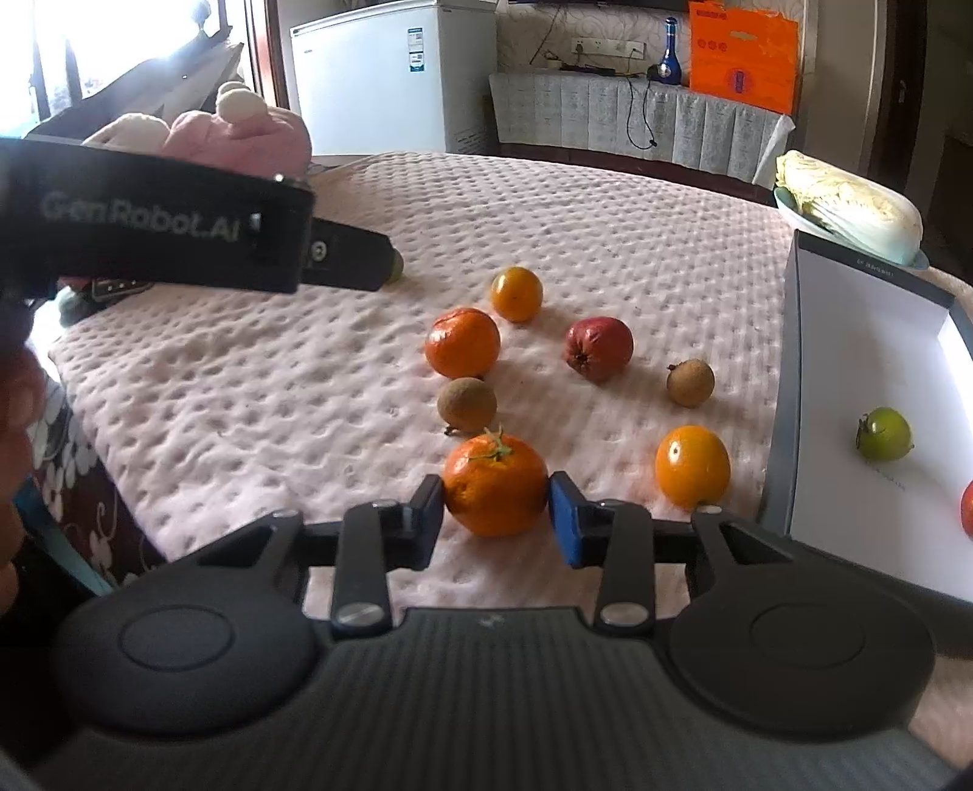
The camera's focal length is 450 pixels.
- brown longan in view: Yes.
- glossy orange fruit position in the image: <692, 465>
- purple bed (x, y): Purple bed not found.
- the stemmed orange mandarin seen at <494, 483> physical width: 35 mm.
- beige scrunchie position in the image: Not in this picture.
